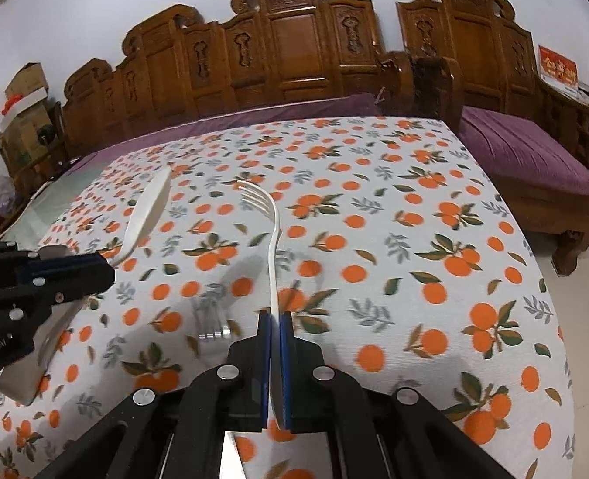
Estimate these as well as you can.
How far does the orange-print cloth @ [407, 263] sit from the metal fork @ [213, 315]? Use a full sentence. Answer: The 3D distance between the metal fork @ [213, 315] and the orange-print cloth @ [407, 263] comes to 17.3 cm.
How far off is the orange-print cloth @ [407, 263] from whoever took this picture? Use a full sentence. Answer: From the lens, the orange-print cloth @ [407, 263] is about 22.1 cm away.
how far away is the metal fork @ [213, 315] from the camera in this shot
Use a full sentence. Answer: The metal fork @ [213, 315] has a depth from the camera of 21.2 cm.
